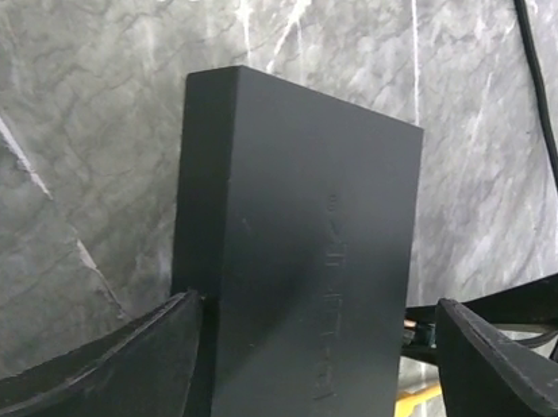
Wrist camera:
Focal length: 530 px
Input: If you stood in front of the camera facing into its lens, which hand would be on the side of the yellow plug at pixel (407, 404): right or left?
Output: Left
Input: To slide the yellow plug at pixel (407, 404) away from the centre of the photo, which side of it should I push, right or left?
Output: Left
